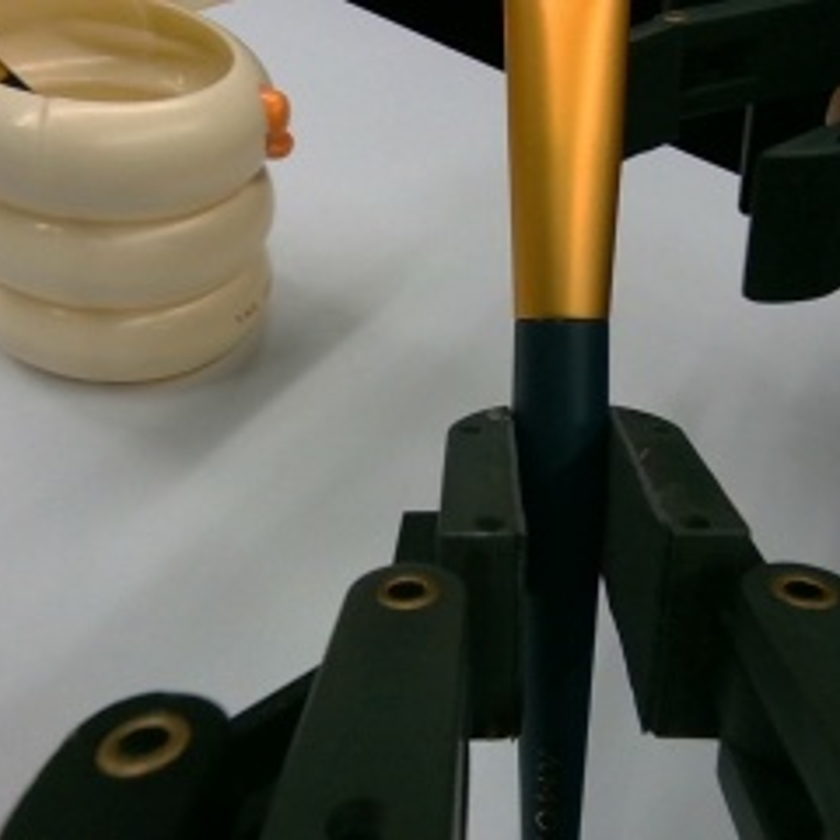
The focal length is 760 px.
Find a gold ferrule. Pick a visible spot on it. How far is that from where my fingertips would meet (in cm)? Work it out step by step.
Where the fingertips would meet: pixel (561, 470), depth ≈ 11.4 cm
Gold ferrule: pixel (551, 201), depth ≈ 8.4 cm
Forward = object depth - fingertip depth = 8.4 - 11.4 = -3.0 cm
Right of the fingertips ≈ -0.4 cm
Down from the fingertips ≈ -3.2 cm
Straight-line distance = √(forward² + right² + down²) = √((-3.0)² + (-0.4)² + (-3.2)²) = 4.4 cm
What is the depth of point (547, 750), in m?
0.098
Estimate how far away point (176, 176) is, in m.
0.212
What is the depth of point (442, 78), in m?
0.491
